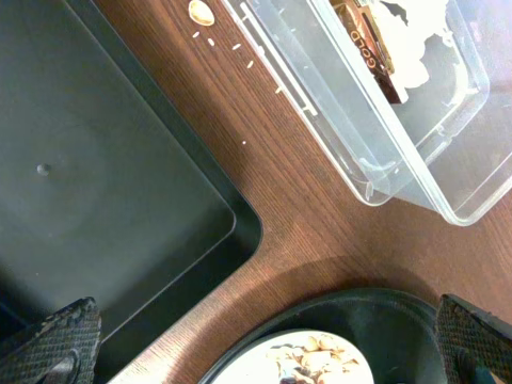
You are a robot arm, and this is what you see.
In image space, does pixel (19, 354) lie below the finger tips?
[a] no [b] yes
b
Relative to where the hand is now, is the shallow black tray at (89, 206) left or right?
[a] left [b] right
a
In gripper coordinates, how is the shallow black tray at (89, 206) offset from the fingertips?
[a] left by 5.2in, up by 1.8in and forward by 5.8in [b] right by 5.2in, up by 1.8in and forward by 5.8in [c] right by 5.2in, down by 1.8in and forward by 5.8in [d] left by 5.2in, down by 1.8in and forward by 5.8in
d
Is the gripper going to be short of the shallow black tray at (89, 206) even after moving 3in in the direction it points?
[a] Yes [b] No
a
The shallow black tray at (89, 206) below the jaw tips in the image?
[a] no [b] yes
a
